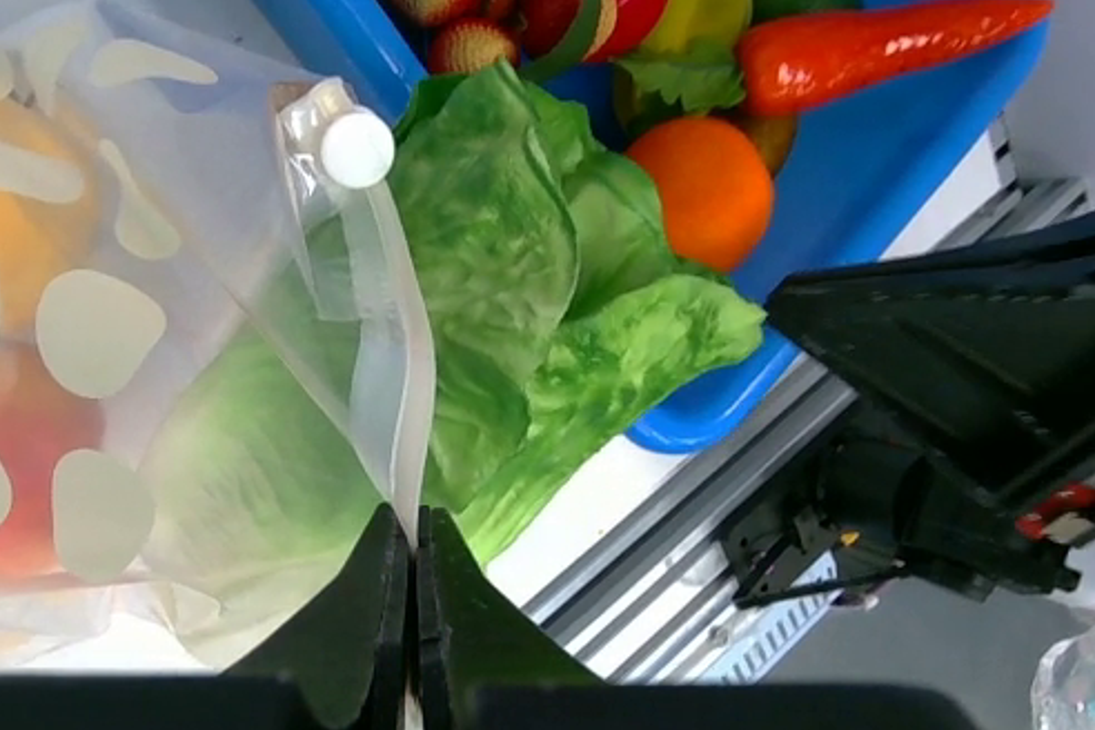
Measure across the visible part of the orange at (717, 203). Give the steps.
Physical span ≈ 6.8 cm
Edges: (678, 121), (743, 258)
Apparent span = √((743 - 678)² + (258 - 121)²) = 152 px
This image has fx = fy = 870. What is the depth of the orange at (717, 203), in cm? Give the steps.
Distance = focal length × physical span / apparent span = 870 × 6.8 / 152 = 38.9 cm
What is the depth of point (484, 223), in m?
0.179
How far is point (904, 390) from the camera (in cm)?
24.4
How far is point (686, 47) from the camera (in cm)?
41.0
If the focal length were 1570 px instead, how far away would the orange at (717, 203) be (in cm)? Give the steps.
Distance = focal length × physical span / apparent span = 1570 × 6.8 / 152 = 70.2 cm
